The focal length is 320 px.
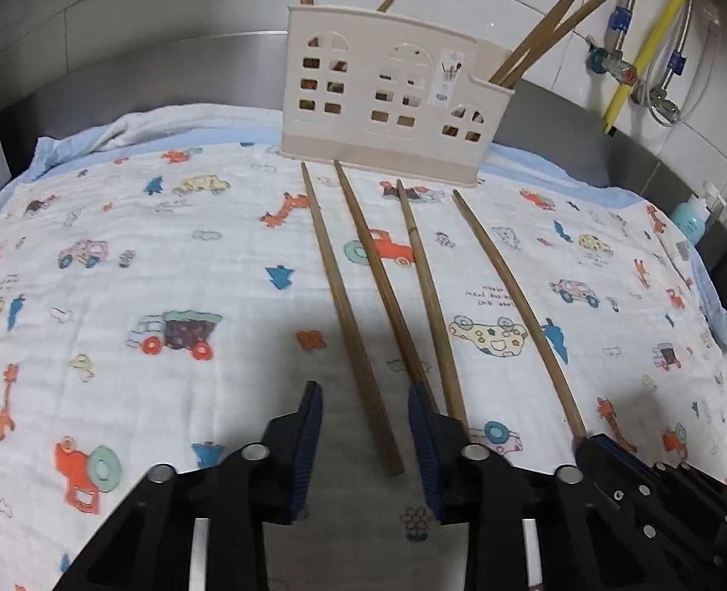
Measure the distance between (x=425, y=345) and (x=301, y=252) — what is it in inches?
3.64

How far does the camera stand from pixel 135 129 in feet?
0.848

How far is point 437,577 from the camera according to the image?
91mm

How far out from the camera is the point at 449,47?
7.22 inches

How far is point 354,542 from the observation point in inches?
3.93

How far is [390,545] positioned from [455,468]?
64 millimetres

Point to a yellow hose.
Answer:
[654, 44]

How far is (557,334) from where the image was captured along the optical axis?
18.6cm

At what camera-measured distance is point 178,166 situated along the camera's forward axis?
0.244 metres

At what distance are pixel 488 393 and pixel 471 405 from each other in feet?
0.042

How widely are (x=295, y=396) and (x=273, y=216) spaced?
130mm

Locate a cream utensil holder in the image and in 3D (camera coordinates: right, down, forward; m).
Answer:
(388, 102), at (0.020, -0.157, 0.227)

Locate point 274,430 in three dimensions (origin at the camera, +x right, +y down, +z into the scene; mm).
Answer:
(-26, 39, 86)

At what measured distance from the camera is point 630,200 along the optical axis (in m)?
0.373

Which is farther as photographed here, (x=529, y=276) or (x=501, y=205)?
(x=501, y=205)

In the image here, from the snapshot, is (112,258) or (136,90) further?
(136,90)

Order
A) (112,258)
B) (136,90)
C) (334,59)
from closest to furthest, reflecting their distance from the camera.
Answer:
(112,258)
(334,59)
(136,90)

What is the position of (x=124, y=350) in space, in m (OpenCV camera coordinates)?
(-0.124, 0.027, 0.132)

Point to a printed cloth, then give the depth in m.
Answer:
[101,294], 0.148 m

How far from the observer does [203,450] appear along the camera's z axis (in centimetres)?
11.2
